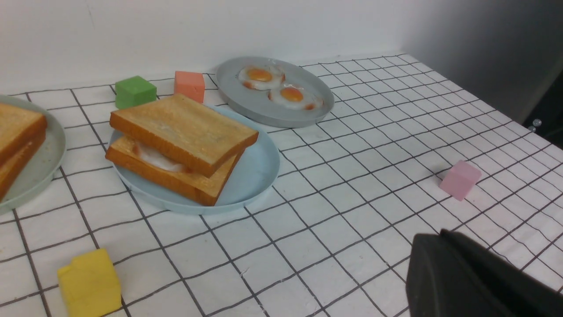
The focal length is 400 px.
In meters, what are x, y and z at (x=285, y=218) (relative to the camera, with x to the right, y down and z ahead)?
(0.001, 0.064, 0.459)

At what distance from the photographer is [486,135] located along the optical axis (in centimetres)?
75.9

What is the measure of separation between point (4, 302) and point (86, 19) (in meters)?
0.337

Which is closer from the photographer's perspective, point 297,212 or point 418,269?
point 418,269

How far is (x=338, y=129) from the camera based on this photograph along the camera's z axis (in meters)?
0.650

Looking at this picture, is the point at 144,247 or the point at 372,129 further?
the point at 372,129

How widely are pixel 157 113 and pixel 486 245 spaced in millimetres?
428

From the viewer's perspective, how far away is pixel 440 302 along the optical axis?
0.086 metres

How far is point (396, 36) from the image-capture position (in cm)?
89.2

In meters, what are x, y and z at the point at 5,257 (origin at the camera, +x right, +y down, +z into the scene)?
(-0.230, 0.078, 0.329)

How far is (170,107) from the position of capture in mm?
460

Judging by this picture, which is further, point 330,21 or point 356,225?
point 330,21

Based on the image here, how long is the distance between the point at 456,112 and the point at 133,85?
24.48 inches

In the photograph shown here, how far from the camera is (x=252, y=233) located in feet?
1.397

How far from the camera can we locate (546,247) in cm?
52.8

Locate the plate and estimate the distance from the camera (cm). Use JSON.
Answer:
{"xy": [259, 169], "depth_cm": 50.1}

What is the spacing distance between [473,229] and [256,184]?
0.955 feet

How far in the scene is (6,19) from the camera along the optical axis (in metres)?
0.435
